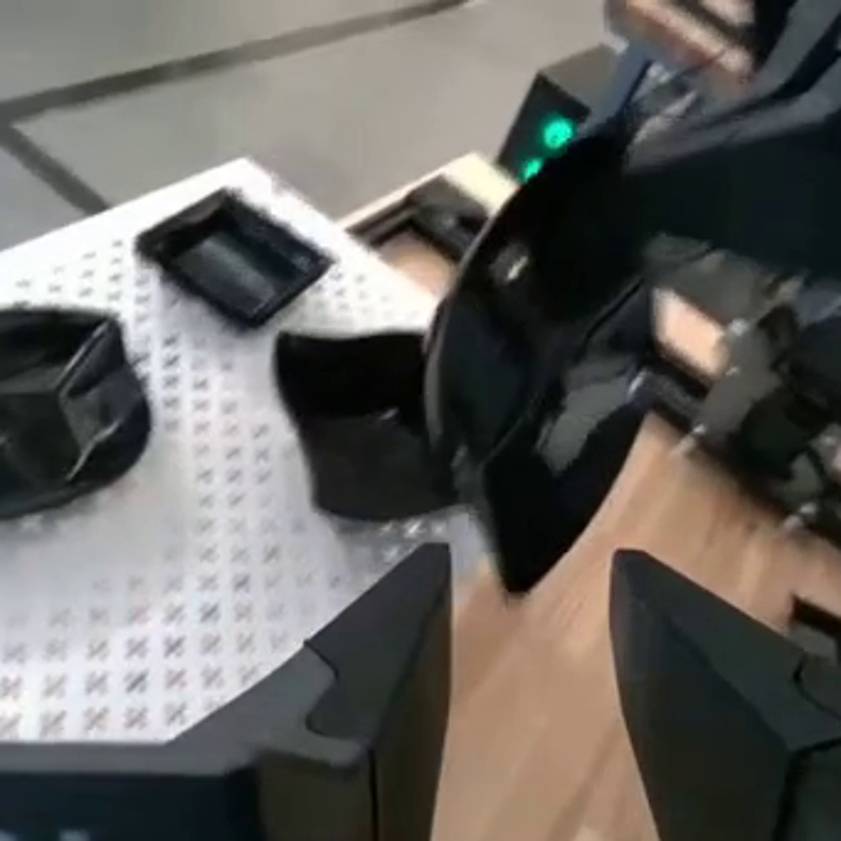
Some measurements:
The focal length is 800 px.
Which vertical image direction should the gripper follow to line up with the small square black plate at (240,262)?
up
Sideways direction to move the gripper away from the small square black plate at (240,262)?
right
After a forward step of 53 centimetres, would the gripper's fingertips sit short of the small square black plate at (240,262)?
No.
